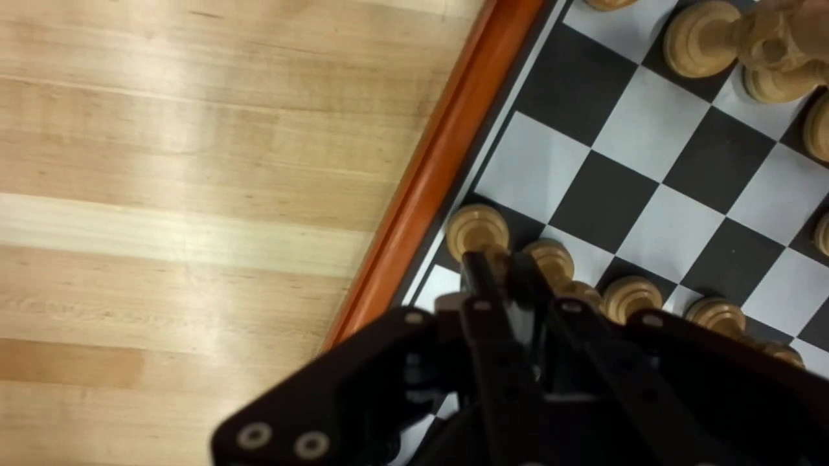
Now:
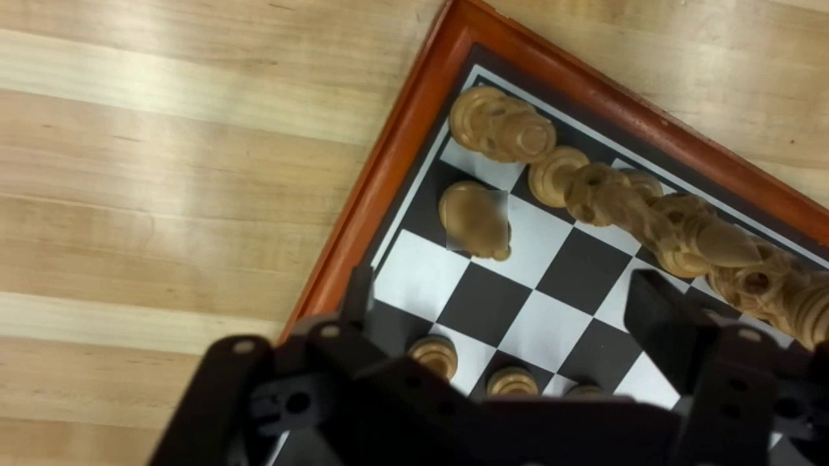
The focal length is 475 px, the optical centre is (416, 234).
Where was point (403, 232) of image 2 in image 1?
[515, 114]
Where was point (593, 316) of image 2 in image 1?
[726, 215]
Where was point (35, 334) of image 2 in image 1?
[104, 250]
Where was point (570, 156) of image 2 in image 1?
[722, 9]
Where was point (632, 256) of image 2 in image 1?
[776, 141]
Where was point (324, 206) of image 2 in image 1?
[419, 95]
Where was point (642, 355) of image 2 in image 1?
[779, 260]
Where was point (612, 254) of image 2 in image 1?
[754, 138]
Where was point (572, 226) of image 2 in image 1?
[710, 105]
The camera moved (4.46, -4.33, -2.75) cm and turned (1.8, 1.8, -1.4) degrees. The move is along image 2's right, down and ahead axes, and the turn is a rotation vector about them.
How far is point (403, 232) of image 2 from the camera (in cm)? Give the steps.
In image 1: (515, 114)
Lens distortion: small
Corrected for the turn = (515, 114) rotated by (-1.8, -1.8, 1.4) degrees = (502, 133)
Shift in x = 502 - 403 = 99 px
Pixels from centre = 502 - 416 = 86 px
Depth = (focal length * move right - pixels from centre * move ahead) / shift = (475 * 4.46 - 86 * (-2.75)) / 99 = (2118.5 - (-236.5)) / 99 = 2355 / 99 = 23.8 cm
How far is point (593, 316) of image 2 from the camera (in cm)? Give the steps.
In image 1: (726, 215)
Lens distortion: small
Corrected for the turn = (726, 215) rotated by (-1.8, -1.8, 1.4) degrees = (705, 237)
Shift in x = 705 - 593 = 112 px
Pixels from centre = 705 - 416 = 289 px
Depth = (focal length * move right - pixels from centre * move ahead) / shift = (475 * 4.46 - 289 * (-2.75)) / 112 = (2118.5 - (-794.75)) / 112 = 2913.25 / 112 = 26.0 cm
